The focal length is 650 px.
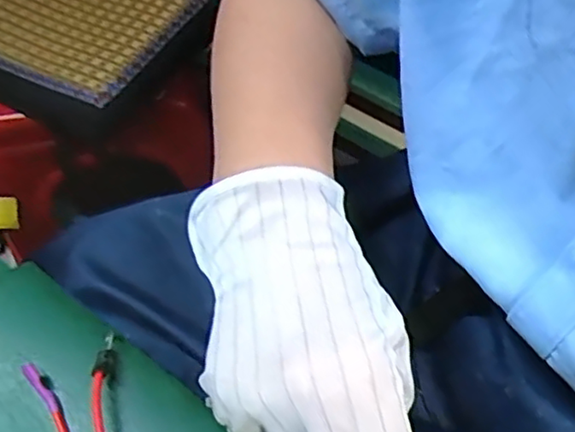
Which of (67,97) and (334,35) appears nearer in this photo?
(334,35)

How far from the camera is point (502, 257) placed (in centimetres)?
32.1

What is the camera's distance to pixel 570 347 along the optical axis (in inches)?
11.50

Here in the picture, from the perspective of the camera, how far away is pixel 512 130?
1.022 feet

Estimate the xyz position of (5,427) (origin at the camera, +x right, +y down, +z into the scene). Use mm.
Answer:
(-132, 101, 318)

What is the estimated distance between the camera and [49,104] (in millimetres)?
770

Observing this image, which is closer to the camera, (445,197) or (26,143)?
(445,197)

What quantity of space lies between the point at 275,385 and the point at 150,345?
0.556ft

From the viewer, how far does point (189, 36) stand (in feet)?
2.81

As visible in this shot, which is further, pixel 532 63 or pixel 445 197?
pixel 445 197

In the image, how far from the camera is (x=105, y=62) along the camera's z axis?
2.587ft

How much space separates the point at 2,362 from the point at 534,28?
29.7 centimetres

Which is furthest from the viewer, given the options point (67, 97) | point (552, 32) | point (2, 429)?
point (67, 97)

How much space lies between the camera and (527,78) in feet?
0.96

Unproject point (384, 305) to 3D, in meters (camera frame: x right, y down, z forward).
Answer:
(0.041, 0.038, 0.269)

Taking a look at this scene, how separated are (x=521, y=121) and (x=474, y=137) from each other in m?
0.03

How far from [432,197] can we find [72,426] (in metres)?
0.21

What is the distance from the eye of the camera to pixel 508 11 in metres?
0.29

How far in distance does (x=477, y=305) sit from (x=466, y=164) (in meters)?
0.12

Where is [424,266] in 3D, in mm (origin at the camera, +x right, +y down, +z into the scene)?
(99, 36, 463)

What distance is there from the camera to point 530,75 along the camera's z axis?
0.29 metres

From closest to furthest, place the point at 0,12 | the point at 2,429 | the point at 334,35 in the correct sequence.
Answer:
1. the point at 2,429
2. the point at 334,35
3. the point at 0,12

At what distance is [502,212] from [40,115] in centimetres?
60.8
